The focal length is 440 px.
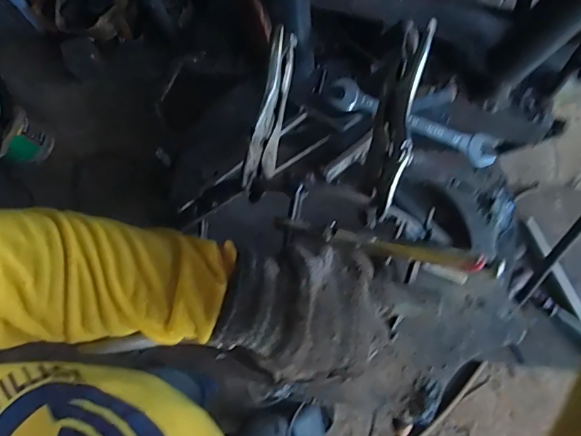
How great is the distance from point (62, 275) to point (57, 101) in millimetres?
1423

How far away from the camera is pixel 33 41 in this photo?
5.201 ft

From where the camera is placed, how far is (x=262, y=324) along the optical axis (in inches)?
12.13

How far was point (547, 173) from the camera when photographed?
0.790 metres

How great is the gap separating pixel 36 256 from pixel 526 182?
78.9 cm

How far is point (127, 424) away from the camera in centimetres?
32.5

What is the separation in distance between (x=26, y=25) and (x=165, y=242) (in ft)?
5.831

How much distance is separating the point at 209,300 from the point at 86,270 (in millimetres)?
82

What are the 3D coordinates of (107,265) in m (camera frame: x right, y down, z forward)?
(-0.122, 0.032, 0.294)

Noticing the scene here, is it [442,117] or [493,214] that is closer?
[493,214]

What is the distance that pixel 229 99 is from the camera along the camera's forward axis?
591 mm

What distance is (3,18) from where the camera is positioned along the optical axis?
1.608 meters

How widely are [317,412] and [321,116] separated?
897mm

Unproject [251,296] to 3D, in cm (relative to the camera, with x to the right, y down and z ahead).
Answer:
(-2.7, 5.4, 30.2)

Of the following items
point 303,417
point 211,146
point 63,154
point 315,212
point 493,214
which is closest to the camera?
point 315,212

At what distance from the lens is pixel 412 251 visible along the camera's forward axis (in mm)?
332

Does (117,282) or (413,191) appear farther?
(413,191)

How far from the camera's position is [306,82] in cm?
57.9

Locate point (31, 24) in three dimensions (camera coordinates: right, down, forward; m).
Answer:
(-0.962, -0.719, 1.633)

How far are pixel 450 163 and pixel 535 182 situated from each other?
1.216 feet

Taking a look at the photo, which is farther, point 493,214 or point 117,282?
point 493,214

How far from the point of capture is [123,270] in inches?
11.63

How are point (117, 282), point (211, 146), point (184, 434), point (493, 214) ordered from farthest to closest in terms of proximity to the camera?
point (211, 146), point (493, 214), point (184, 434), point (117, 282)
